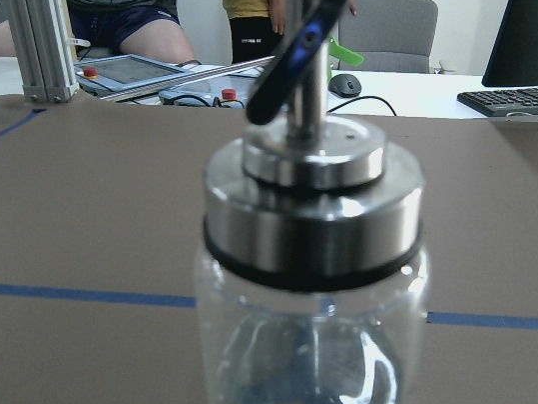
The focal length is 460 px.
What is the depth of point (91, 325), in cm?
28.3
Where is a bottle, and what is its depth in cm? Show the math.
Position in the image: (312, 264)
Endpoints: (205, 190), (422, 190)
Apparent size = 422 - 205 = 217 px
Real size ≈ 4.6 cm
Distance = focal length * real size / apparent size = 460 * 4.6 / 217 = 9.8 cm
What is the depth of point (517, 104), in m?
1.003
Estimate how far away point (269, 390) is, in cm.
11.0
